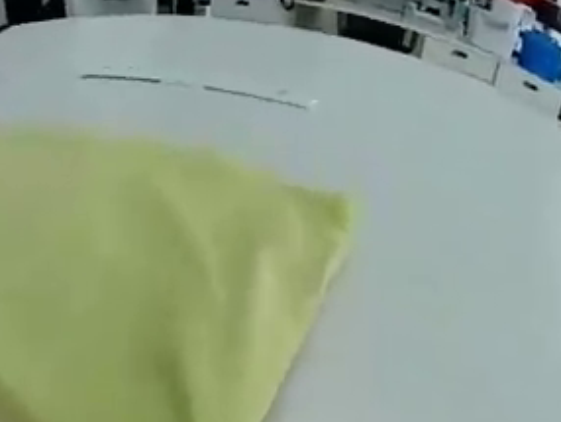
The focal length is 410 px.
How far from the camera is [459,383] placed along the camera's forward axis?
6.46 inches

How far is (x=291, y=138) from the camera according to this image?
350 mm

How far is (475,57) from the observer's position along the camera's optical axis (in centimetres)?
193.5

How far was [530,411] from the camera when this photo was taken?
15.7cm

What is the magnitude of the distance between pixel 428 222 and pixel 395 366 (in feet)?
0.431

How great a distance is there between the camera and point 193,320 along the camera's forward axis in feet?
0.513

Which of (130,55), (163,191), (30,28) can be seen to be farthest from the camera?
(30,28)

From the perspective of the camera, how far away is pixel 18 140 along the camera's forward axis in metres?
0.303

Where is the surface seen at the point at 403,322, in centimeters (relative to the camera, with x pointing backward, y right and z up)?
(-18.9, 6.0, -5.0)

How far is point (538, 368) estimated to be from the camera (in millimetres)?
181

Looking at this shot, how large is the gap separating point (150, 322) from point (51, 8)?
9.318 feet

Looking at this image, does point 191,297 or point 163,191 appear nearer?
point 191,297

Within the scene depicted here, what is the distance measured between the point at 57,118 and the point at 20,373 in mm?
299

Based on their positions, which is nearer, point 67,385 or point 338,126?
point 67,385

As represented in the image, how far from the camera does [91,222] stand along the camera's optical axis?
206mm

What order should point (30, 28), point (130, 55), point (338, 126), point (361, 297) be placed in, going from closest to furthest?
point (361, 297), point (338, 126), point (130, 55), point (30, 28)

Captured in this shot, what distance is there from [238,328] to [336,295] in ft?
0.195

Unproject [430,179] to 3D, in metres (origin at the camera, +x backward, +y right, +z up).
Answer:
(-0.333, 0.125, 0.032)

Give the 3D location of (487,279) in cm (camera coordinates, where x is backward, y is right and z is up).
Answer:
(-23.3, 12.9, -3.3)

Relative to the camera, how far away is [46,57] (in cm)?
60.0

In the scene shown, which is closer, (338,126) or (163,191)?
(163,191)

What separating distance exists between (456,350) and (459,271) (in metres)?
0.065

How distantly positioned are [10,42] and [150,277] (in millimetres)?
979
